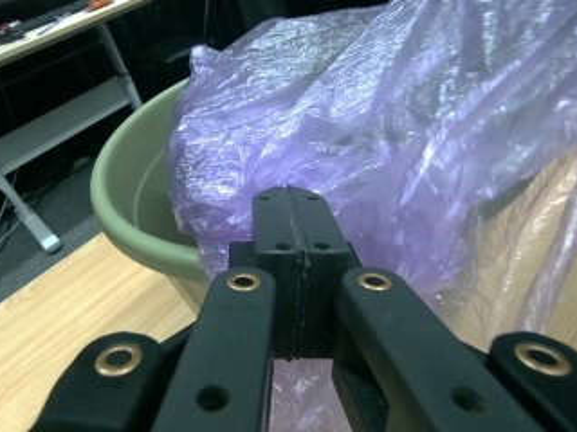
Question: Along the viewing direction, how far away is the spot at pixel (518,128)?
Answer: The depth is 5.2 in.

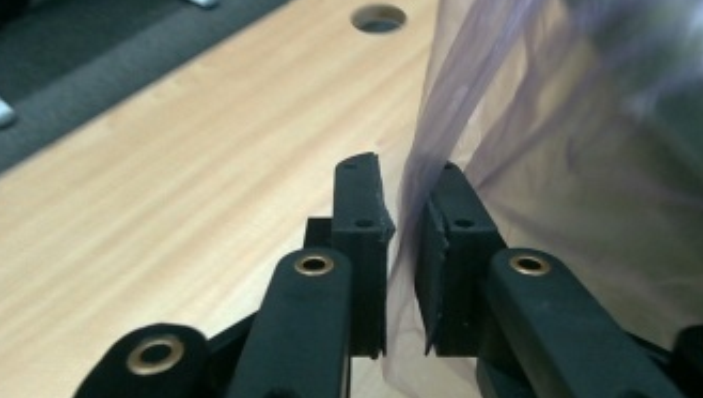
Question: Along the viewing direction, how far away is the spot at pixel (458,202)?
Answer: The depth is 3.5 in.

